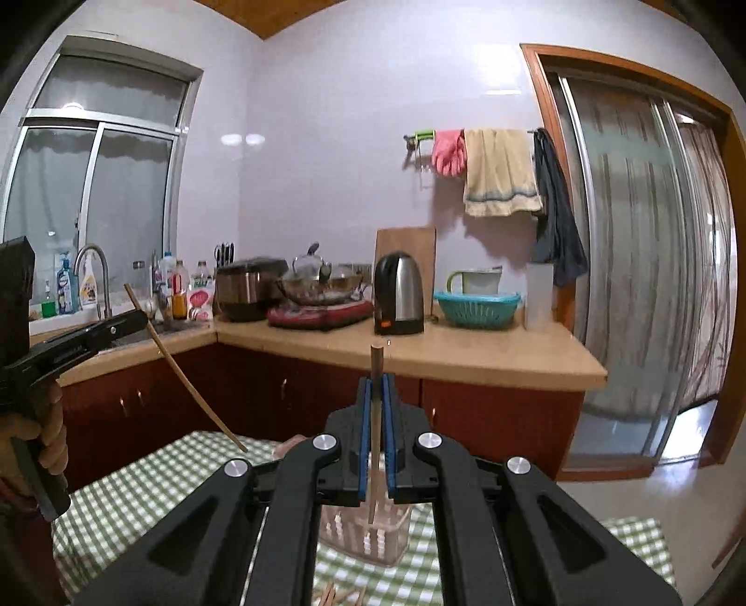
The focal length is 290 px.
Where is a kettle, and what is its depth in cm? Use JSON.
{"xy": [397, 283], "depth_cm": 77.1}
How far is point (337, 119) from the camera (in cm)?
119.7
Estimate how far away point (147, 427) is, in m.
0.618
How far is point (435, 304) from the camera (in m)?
1.101
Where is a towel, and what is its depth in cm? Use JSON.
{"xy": [501, 179], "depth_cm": 87.7}
